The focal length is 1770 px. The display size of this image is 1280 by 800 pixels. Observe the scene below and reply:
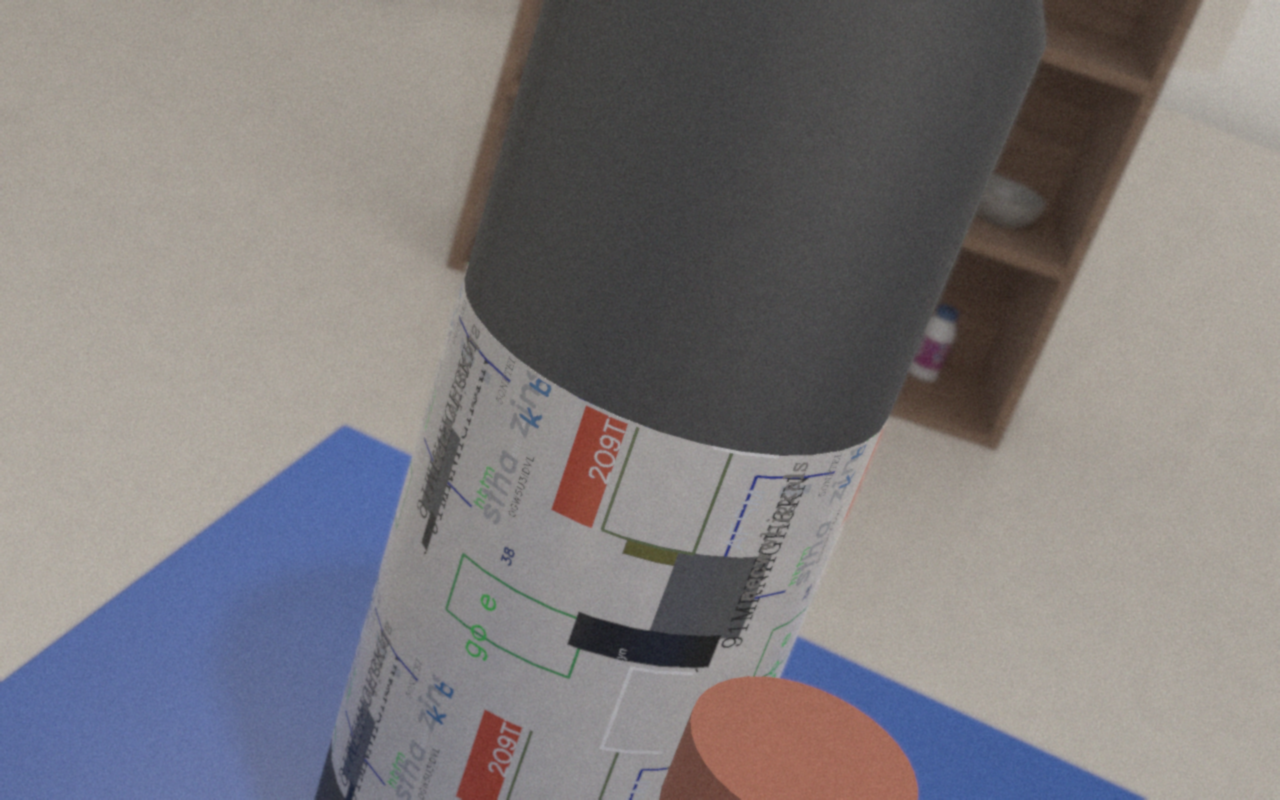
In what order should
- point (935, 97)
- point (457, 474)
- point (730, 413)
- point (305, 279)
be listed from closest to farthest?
point (935, 97) → point (730, 413) → point (457, 474) → point (305, 279)

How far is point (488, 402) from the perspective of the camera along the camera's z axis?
1.067ft

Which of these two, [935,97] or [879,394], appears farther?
[879,394]

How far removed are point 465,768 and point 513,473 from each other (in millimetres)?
65

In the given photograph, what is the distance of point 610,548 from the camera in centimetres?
32.1

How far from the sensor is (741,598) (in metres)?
0.332

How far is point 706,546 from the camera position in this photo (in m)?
0.322

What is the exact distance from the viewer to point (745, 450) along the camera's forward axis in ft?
1.027

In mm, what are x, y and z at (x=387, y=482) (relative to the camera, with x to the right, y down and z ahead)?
(-81, 26, 567)

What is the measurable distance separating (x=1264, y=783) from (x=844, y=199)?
1.727m

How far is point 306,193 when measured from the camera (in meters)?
2.420

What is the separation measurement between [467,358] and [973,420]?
83.46 inches

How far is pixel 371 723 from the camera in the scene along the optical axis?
1.196 ft

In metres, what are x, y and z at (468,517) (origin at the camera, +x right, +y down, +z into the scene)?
(-0.032, 0.022, 0.333)

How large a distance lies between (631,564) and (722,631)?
25 mm

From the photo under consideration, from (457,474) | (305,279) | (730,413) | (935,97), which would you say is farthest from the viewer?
(305,279)

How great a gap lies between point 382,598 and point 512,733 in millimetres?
42

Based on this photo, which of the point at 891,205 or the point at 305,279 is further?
the point at 305,279

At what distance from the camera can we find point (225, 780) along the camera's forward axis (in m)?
0.427

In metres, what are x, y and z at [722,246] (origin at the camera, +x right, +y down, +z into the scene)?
(0.014, -0.025, 0.294)

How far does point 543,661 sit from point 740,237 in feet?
0.305

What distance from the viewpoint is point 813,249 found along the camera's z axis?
295 mm
